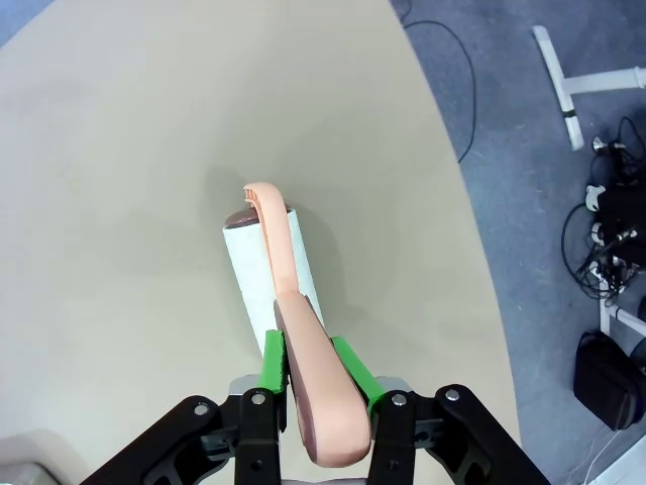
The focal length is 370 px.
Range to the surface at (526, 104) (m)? 1.058 m.
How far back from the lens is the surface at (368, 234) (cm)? 24.6 cm.
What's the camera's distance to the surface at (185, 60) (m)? 0.206 m.
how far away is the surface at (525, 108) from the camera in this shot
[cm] 106.0 cm.
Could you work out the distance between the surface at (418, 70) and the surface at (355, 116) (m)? 0.055 m.
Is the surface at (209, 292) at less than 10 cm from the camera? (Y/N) N.
